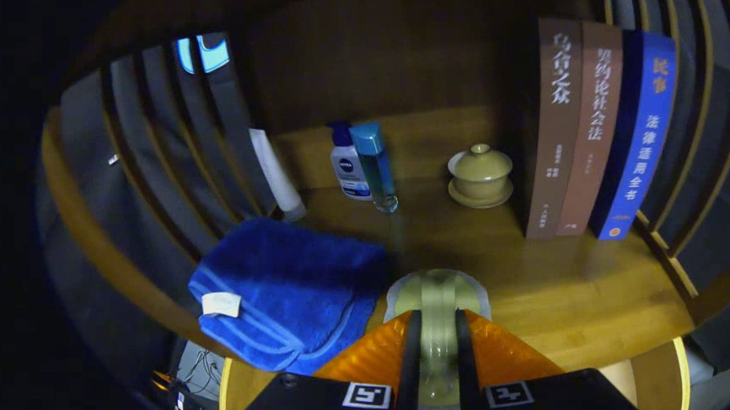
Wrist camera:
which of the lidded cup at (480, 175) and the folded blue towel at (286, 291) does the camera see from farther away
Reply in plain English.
Of the lidded cup at (480, 175) and the folded blue towel at (286, 291), the one sitting further away is the lidded cup.
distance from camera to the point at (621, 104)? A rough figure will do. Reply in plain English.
The range from the camera to the point at (621, 104) is 143 mm.
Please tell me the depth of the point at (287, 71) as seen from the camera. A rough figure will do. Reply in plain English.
The camera depth at the point at (287, 71) is 350 mm.
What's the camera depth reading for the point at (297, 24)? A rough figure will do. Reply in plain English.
The point at (297, 24) appears at a camera distance of 299 mm.
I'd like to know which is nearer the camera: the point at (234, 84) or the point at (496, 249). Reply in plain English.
When the point at (234, 84) and the point at (496, 249) are compared by distance to the camera, the closer is the point at (496, 249).
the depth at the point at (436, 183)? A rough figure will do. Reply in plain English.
The point at (436, 183) has a depth from the camera of 402 mm.
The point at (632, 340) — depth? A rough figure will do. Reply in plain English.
The picture puts the point at (632, 340) at a depth of 123 mm.
